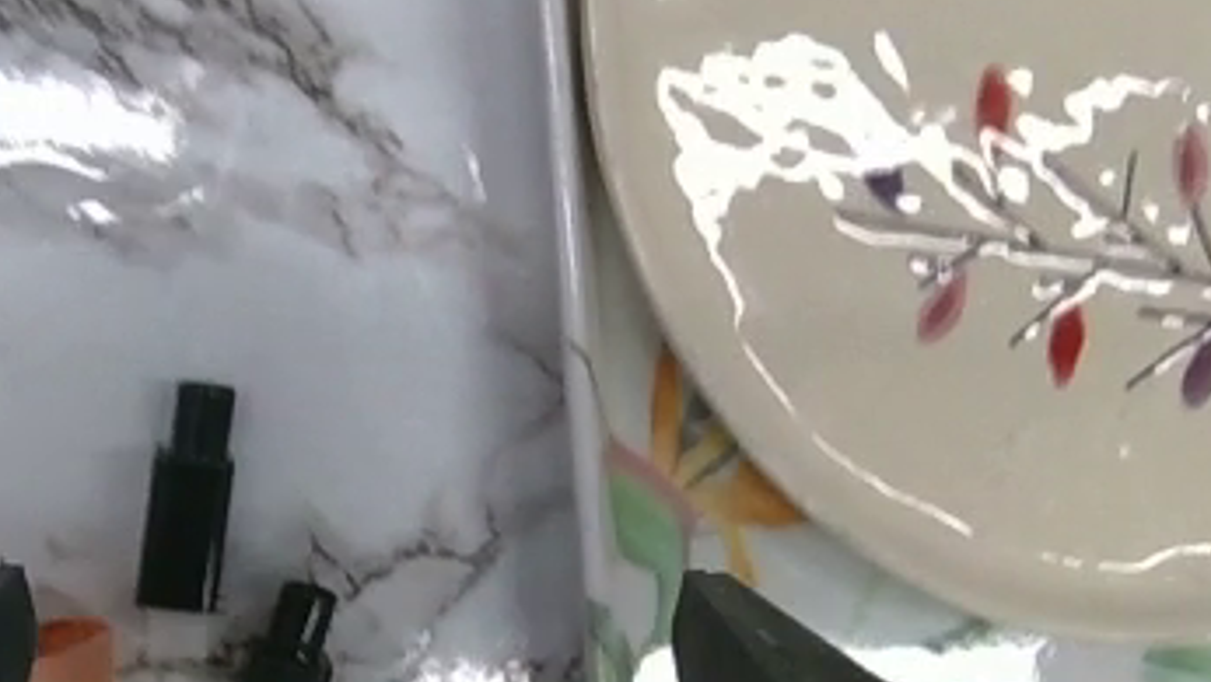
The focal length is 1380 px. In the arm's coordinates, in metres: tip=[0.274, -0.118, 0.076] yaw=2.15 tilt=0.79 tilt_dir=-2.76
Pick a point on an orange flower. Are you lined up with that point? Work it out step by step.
Orange flower: pixel (694, 452)
Going straight down, the gripper lands at: (291, 512)
Gap right in the picture ≈ 0.065 m
Gap up in the picture ≈ 0.008 m
Picture right, in the arm's axes = (cos(yaw), sin(yaw)) = (cos(2.15), sin(2.15)) = (-0.547, 0.837)
Picture up, in the arm's axes = (-sin(yaw), cos(yaw)) = (-0.837, -0.547)
Move = gap right * picture right + gap up * picture up = 0.065 * (-0.547, 0.837) + 0.008 * (-0.837, -0.547) = (-0.042, 0.050) m
Target = tip + move = (0.274, -0.118) + (-0.042, 0.050) = (0.232, -0.068) m
Length of the move = sqrt((-0.042)^2 + 0.050^2) = 0.065 m
Lined up (within 0.02 m)? 0.065 >= 0.02, so no
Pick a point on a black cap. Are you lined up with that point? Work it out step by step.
Black cap: pixel (288, 666)
Going straight down, the gripper lands at: (291, 512)
Gap right in the picture ≈ -0.002 m
Gap up in the picture ≈ -0.023 m
Picture right, in the arm's axes = (cos(yaw), sin(yaw)) = (cos(2.15), sin(2.15)) = (-0.547, 0.837)
Picture up, in the arm's axes = (-sin(yaw), cos(yaw)) = (-0.837, -0.547)
Move = gap right * picture right + gap up * picture up = -0.002 * (-0.547, 0.837) + (-0.023) * (-0.837, -0.547) = (0.020, 0.011) m
Target = tip + move = (0.274, -0.118) + (0.020, 0.011) = (0.294, -0.107) m
Length of the move = sqrt(0.020^2 + 0.011^2) = 0.023 m
Lined up (within 0.02 m)? 0.023 >= 0.02, so no
